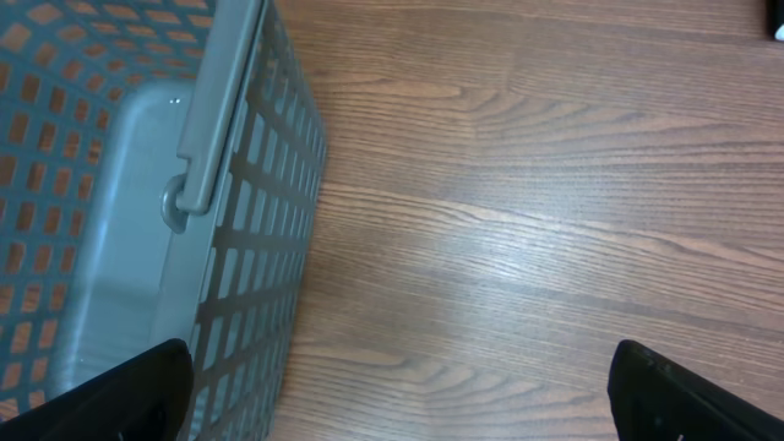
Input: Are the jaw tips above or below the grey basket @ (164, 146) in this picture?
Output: Below
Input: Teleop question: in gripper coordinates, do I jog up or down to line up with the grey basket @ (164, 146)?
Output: Down
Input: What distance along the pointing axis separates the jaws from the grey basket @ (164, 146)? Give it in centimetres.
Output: 36.1 centimetres
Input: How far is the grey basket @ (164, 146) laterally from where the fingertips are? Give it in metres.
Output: Left: 0.256 metres
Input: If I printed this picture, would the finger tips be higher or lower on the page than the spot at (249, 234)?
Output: Lower
